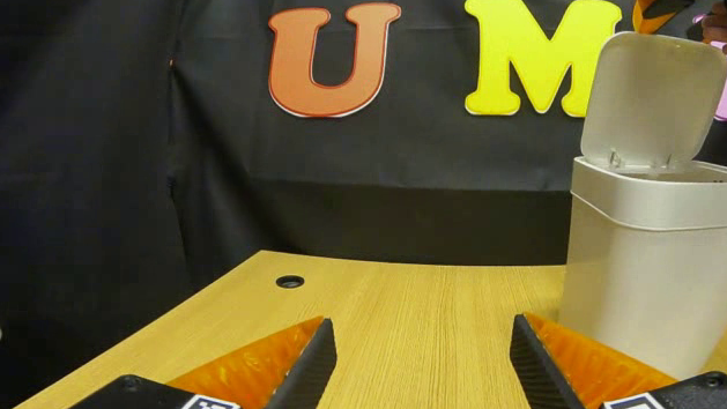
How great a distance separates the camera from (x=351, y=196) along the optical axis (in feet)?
2.328

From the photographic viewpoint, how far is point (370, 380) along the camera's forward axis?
0.378 metres

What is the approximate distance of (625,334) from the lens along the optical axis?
10.07 inches

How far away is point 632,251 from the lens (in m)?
0.237

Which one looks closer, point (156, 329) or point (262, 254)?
point (156, 329)

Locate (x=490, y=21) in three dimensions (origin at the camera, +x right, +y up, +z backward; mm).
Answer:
(234, 402, -601)

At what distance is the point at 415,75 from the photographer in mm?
653

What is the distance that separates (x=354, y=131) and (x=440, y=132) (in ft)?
0.539

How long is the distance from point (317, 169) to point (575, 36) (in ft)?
1.955

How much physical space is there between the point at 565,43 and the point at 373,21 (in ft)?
1.273

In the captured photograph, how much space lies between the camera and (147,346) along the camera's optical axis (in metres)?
0.403

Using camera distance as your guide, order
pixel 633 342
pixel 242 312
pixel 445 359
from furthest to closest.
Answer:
pixel 242 312 → pixel 445 359 → pixel 633 342

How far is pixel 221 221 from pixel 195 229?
0.215ft

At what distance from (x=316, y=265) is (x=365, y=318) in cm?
22.4

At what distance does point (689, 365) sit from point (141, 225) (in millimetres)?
907

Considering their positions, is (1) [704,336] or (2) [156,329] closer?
(1) [704,336]

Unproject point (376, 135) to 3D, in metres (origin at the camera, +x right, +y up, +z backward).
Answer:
(0.022, 0.146, -0.683)

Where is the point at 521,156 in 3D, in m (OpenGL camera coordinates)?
(0.290, 0.098, -0.628)

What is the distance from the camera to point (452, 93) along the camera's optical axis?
0.643m

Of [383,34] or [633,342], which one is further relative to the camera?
[383,34]

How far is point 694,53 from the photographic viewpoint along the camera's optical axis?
246mm

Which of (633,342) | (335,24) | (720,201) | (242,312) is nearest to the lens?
(720,201)

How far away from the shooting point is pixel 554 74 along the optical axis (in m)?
0.590
